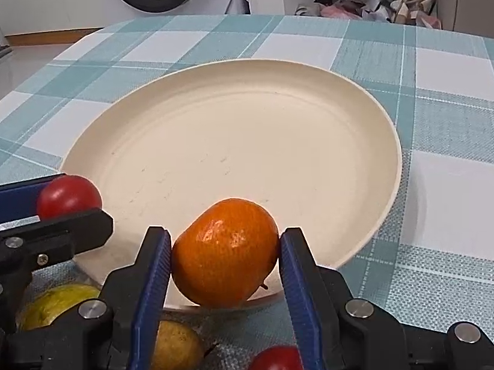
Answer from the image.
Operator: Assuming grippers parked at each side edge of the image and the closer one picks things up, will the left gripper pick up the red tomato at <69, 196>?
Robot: yes
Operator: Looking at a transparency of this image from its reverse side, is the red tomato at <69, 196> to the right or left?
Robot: right
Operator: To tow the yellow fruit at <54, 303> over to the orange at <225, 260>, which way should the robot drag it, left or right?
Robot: right
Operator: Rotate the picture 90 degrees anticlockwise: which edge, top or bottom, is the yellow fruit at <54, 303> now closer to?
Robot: bottom
